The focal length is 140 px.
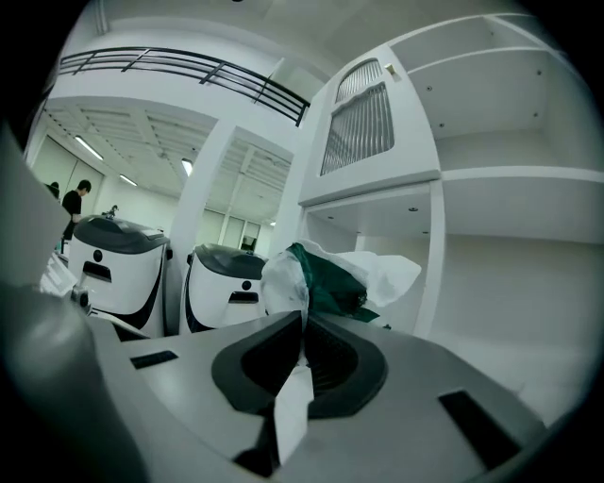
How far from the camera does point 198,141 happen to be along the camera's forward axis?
160.4cm

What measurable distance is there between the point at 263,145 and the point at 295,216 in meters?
1.094

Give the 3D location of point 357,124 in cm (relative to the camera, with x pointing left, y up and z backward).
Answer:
(-11.8, 25.9, -25.1)

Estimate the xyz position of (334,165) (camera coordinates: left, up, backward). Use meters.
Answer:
(-0.066, 0.163, -0.282)

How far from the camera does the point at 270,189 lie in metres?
2.939

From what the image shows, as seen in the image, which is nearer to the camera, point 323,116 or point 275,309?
point 275,309

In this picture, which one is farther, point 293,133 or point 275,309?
point 293,133

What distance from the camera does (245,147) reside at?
1.746 meters

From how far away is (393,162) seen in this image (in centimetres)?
17.2

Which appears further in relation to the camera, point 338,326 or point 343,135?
point 343,135

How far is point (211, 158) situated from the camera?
112.6 centimetres

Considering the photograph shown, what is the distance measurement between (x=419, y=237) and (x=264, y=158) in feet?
7.663

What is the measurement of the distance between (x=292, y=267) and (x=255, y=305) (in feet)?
2.490

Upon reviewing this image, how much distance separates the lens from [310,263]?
0.112m

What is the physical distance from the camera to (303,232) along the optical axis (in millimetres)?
341

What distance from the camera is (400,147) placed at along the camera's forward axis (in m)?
0.164

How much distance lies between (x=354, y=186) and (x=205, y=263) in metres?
0.733

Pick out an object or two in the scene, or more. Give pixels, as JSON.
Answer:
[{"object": "tissue pack", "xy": [325, 283]}]
